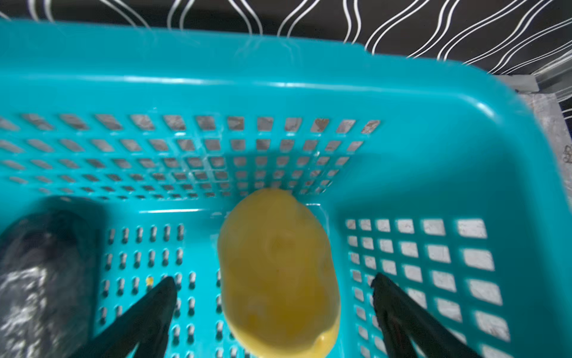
<question>What depth does the camera see the surface at 61,67 at, in inches?</question>
<answer>2.0 in.</answer>
<question>How much extra distance from the camera does the surface at 419,194 have compared with the surface at 472,173, in inches?</question>
<answer>0.8 in.</answer>
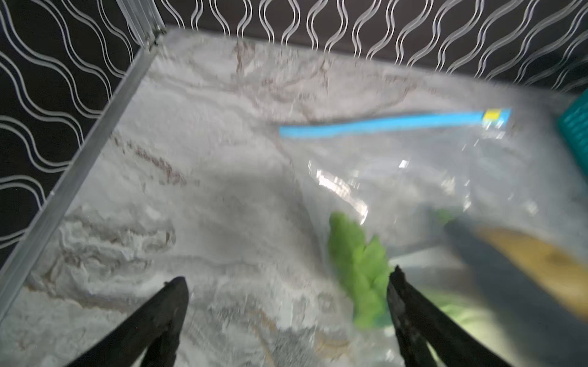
<question>What depth does the camera see the surface at 220,68 at, in inches?</question>
<answer>12.1 in.</answer>
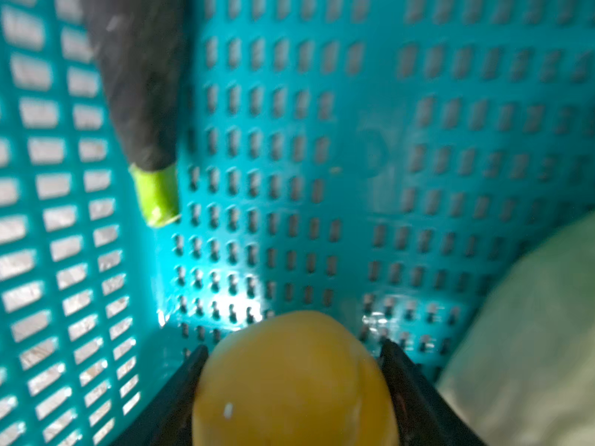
<question>What depth does the camera see the surface at 74,184 at, in inches?</question>
<answer>3.4 in.</answer>
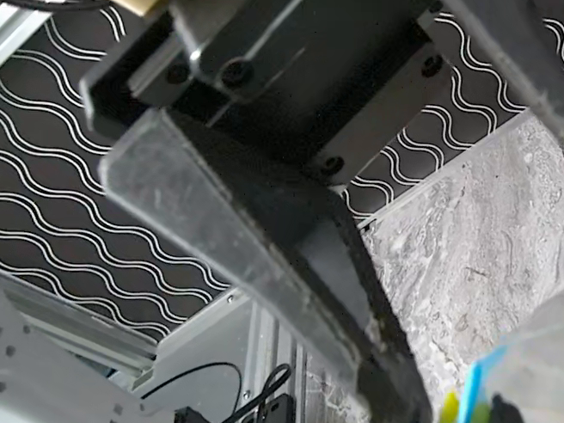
<question>What depth does the camera see the surface at 560,258 at, in inches?</question>
<answer>18.3 in.</answer>
